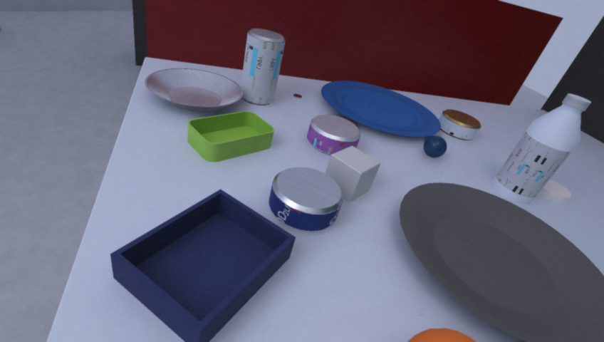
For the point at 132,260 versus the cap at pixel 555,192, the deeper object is the cap at pixel 555,192.
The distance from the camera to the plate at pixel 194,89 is 60.7 cm.
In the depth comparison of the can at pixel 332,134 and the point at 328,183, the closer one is the point at 328,183.
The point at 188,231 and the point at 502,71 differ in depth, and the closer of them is the point at 188,231.
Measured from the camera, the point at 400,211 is 40.6 cm away.
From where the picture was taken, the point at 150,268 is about 29.0 cm away.
